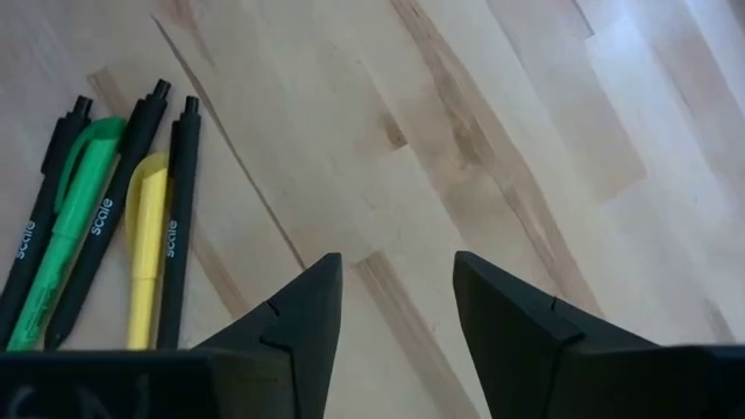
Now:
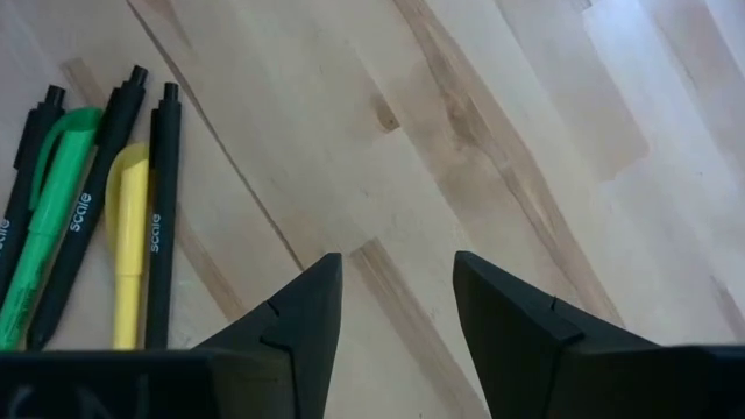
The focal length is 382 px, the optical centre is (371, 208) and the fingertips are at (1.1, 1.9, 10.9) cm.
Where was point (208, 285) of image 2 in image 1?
[218, 289]
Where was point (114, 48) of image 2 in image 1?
[140, 62]
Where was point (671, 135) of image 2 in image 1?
[668, 160]
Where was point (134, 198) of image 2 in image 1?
[153, 205]
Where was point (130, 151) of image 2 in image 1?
[151, 161]
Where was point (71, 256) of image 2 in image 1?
[91, 258]
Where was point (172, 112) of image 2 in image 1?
[192, 124]
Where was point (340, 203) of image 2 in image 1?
[346, 214]
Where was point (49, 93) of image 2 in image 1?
[77, 103]
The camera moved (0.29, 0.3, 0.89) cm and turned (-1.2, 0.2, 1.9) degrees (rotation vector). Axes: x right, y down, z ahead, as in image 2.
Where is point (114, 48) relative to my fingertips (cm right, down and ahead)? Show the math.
In image 1: (140, 62)
Lens distortion: small
Without the rotation = (140, 62) rotated by (1.2, -0.2, -1.9) degrees = (131, 60)
Shift in x = 131 - 114 = 17 px
Pixels from centre = 131 - 371 = -240 px
Depth = (focal length · move right - pixels from centre · move ahead) / shift = (382 · 0.29 - (-240) · 0.89) / 17 = (110.78 - (-213.6)) / 17 = 324.38 / 17 = 19.1 cm
Right of the camera ≈ -13.0 cm
Down from the camera ≈ -8.1 cm
Offset = (right, down, depth) - fingertips = (-13.0, -8.1, 19.1) - (1.1, 1.9, 10.9) = (-14.1, -10.0, 8.2) cm
Would closing now pinch that exact spot? no
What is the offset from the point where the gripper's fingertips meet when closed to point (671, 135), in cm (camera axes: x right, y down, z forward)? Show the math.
In image 1: (668, 160)
Lens distortion: small
Without the rotation = (668, 160) rotated by (1.2, -0.2, -1.9) degrees = (665, 142)
Shift in y = 142 - 135 = 7 px, too small to triangulate
Depth by eye ≈ 24.0 cm
Right of the camera ≈ 19.1 cm
Down from the camera ≈ -4.7 cm
Offset = (right, down, depth) - fingertips = (19.1, -4.7, 24.0) - (1.1, 1.9, 10.9) = (18.0, -6.6, 13.1) cm
Would closing now pinch that exact spot? no
